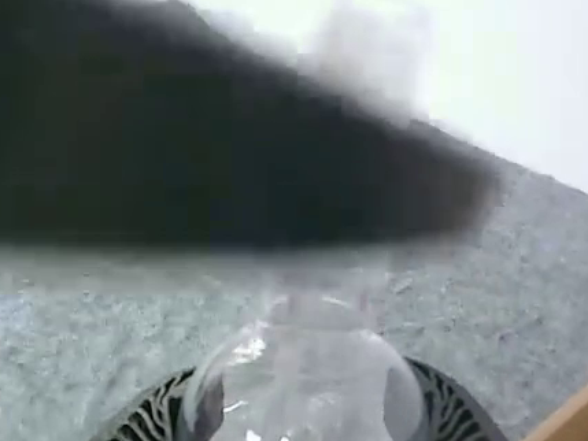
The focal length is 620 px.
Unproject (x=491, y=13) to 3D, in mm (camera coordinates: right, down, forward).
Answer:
(145, -152, 456)

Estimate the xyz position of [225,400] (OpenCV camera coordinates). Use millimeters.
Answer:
(-12, 32, 108)

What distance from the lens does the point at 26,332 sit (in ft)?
0.936

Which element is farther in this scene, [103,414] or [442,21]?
[442,21]

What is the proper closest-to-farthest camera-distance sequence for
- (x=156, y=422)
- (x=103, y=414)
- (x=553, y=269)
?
1. (x=156, y=422)
2. (x=103, y=414)
3. (x=553, y=269)

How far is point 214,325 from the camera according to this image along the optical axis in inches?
11.48

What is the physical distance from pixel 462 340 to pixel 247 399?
0.722 feet

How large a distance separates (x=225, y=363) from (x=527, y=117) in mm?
409

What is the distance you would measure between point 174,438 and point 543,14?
42.2cm

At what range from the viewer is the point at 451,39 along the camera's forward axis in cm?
48.4

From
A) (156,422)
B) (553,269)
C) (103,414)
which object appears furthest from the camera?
(553,269)

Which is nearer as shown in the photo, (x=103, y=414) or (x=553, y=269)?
(x=103, y=414)

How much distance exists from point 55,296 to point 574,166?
1.180 ft

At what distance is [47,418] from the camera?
0.251m

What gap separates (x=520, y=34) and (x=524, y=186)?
0.114 meters

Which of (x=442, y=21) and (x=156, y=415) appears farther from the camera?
(x=442, y=21)

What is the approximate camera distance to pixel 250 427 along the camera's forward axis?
0.107 meters

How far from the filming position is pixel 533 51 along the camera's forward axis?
444 millimetres

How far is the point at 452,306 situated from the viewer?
32.3 cm

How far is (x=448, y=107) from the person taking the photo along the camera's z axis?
502 millimetres

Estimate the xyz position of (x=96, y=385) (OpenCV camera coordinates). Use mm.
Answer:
(-83, 70, 263)

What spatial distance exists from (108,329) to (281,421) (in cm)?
19.9

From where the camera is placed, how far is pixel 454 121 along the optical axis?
0.502 m
